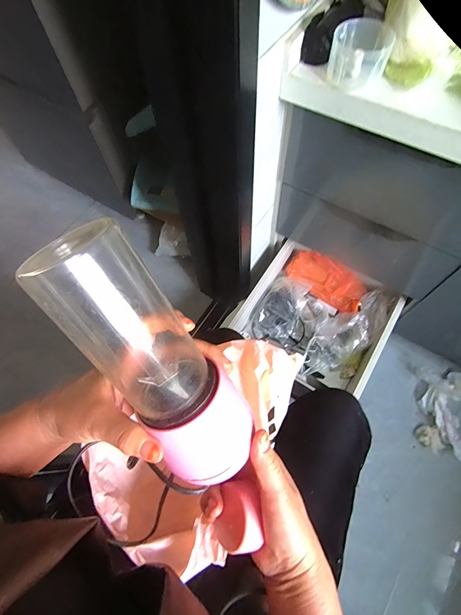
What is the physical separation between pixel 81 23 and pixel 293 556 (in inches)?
45.89

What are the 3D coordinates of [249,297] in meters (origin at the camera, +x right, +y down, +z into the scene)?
(0.057, -0.028, 0.924)

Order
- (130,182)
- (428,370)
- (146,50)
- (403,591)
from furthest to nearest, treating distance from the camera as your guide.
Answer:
(130,182)
(428,370)
(146,50)
(403,591)

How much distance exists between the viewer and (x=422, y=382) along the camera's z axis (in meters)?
1.00

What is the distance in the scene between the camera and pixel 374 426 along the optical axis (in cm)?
97.5

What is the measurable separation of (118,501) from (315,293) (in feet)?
2.76

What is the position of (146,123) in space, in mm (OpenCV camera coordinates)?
(-262, -574, 989)

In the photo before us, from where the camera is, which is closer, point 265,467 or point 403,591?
point 265,467

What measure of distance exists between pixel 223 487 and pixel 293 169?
786mm

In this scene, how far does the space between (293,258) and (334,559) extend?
79.8 cm

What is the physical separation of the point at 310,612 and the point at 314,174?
85.4 cm

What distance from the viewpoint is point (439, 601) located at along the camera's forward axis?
32.48 inches

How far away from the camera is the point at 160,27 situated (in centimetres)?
85.4

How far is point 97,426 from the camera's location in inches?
9.51

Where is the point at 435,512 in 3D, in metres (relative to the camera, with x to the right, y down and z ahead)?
(0.558, 0.558, 0.862)

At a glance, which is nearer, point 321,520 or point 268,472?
point 268,472

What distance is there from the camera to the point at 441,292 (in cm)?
108.0

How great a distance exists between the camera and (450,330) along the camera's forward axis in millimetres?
1077

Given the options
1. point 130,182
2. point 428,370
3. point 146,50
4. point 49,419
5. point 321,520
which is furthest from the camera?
point 130,182

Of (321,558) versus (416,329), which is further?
(416,329)

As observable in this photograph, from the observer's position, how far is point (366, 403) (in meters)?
1.00

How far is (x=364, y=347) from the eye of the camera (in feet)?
2.98

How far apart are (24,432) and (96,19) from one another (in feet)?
3.37
